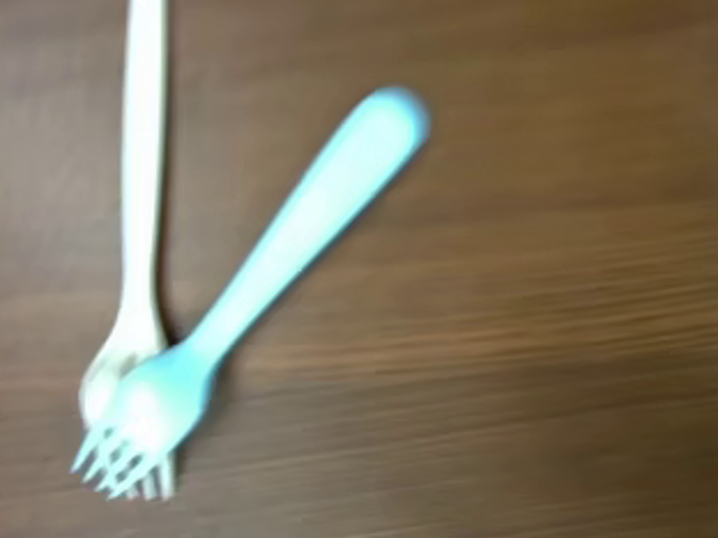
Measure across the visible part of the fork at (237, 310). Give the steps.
Actual span ~ 16.5 cm
Edges: (94, 479), (418, 99)
Span in the image = sqrt((418 - 94)**2 + (479 - 99)**2) = 499 px
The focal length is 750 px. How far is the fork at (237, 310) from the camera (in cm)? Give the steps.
Distance = focal length * actual span / span in the image = 750 * 16.5 / 499 = 24.8 cm
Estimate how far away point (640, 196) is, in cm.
24.1
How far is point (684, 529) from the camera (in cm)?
25.8
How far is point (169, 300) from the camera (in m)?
0.242
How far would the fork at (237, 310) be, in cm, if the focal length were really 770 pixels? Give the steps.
Distance = focal length * actual span / span in the image = 770 * 16.5 / 499 = 25.5 cm
